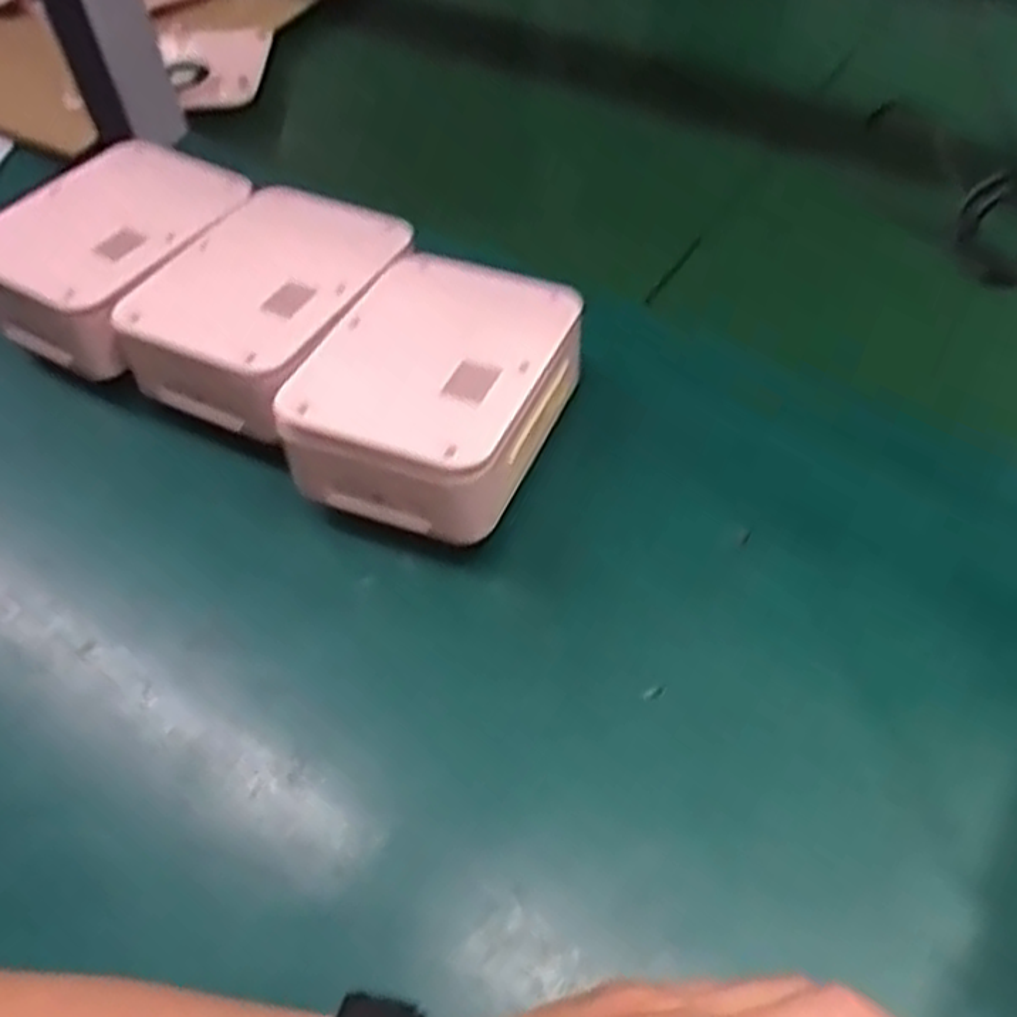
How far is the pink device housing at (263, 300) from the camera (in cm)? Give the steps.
Endpoints: (320, 196), (176, 409)
Real span ~ 12.7 cm
Span in pixels = sqrt((320 - 176)**2 + (409 - 196)**2) = 257 px
Focal length ~ 1020 px
Distance = focal length * real span / span in pixels = 1020 * 12.7 / 257 = 50.4 cm
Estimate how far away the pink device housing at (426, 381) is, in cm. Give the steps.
Endpoints: (286, 381), (536, 459)
Real span ~ 11.9 cm
Span in pixels = sqrt((536 - 286)**2 + (459 - 381)**2) = 262 px
Distance = focal length * real span / span in pixels = 1020 * 11.9 / 262 = 46.3 cm
